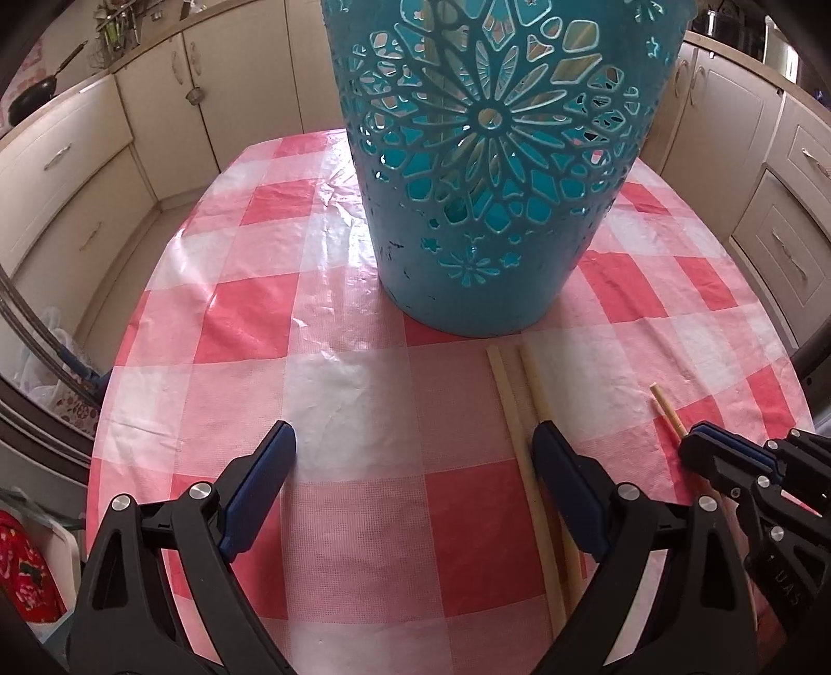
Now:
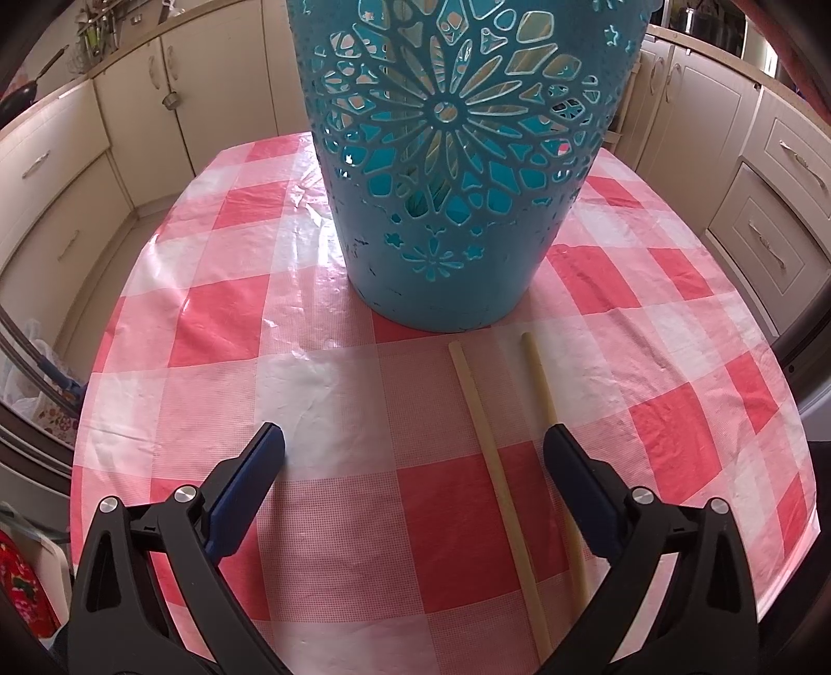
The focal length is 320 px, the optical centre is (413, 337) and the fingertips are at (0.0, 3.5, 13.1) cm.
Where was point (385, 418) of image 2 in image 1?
[415, 422]
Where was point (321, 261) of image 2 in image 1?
[352, 262]
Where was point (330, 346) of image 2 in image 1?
[360, 348]
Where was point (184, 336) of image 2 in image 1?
[210, 332]
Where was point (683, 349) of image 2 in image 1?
[707, 361]
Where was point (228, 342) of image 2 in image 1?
[255, 340]
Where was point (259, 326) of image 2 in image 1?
[288, 325]
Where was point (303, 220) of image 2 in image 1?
[333, 219]
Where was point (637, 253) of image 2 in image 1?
[665, 261]
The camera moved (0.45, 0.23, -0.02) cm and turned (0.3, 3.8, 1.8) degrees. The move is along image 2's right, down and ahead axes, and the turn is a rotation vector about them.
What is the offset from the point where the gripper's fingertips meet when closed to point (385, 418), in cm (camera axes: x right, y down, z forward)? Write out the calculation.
Match in image 1: (415, 422)
Lens distortion: too large to triangulate
Estimated depth ≈ 12.1 cm
Right of the camera = (x − centre x) × depth ÷ focal length = (385 − 413) × 12.1 ÷ 320 = -1.1 cm
Down from the camera = (y − centre y) × depth ÷ focal length = (418 − 337) × 12.1 ÷ 320 = 3.1 cm
From the fingertips = (right, down, depth) − fingertips = (-1.1, 3.1, 12.1) − (0.0, 3.5, 13.1) = (-1.1, -0.4, -1.0) cm
Between the fingers? yes
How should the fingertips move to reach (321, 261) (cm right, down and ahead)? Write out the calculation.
Match in image 1: (352, 262)
Lens distortion: small
Without the rotation = (352, 262) rotated by (-0.3, -3.8, -1.8) degrees = (327, 265)
Parallax in x = 327 − 321 = 6 px, too small to triangulate
Estimated depth ≈ 17.0 cm
Right of the camera ≈ -5.1 cm
Down from the camera ≈ -4.2 cm
From the fingertips = (right, down, depth) − fingertips = (-5.1, -4.2, 17.0) − (0.0, 3.5, 13.1) = (-5.1, -7.7, 3.9) cm
Between the fingers? no
